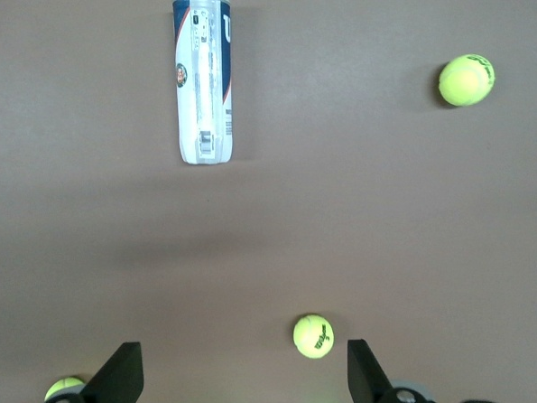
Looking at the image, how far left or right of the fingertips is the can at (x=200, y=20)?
My estimate is 7 centimeters left.

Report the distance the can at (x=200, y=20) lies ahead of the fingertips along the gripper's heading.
Close to 29 centimeters.

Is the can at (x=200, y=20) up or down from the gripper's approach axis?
Go up.

